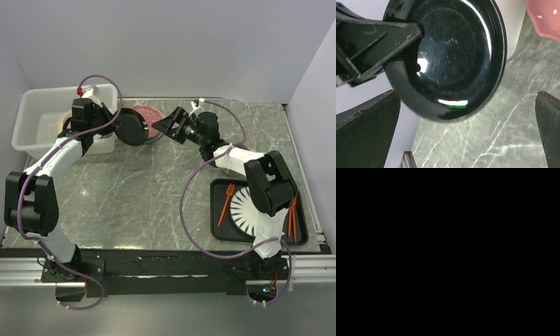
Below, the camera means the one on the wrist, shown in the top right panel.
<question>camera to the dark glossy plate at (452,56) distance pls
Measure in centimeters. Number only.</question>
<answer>23.8</answer>
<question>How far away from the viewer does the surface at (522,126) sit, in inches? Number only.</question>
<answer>13.4</answer>
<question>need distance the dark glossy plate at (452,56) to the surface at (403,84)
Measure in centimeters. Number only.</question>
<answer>6.5</answer>
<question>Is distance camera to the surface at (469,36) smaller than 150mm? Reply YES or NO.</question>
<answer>NO</answer>
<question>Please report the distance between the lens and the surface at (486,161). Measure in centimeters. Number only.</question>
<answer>40.8</answer>
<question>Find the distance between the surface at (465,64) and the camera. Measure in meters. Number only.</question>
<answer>0.230</answer>
